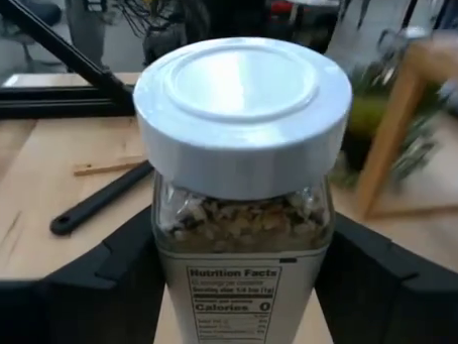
* **distance, fingertips to the white-capped jar seen at (242, 162):** 0.054 m
